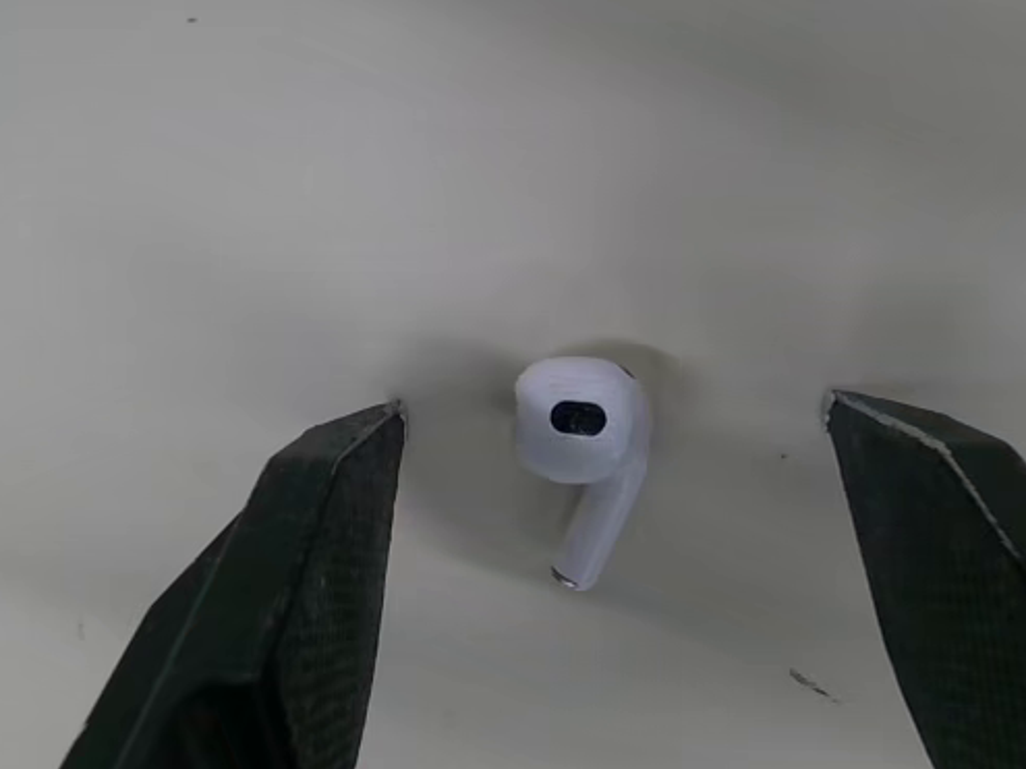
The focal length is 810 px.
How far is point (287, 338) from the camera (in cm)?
11.1
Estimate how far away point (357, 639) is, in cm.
7.9
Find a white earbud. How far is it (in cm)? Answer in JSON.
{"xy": [583, 413], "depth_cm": 11.2}
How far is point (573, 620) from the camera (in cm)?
12.1
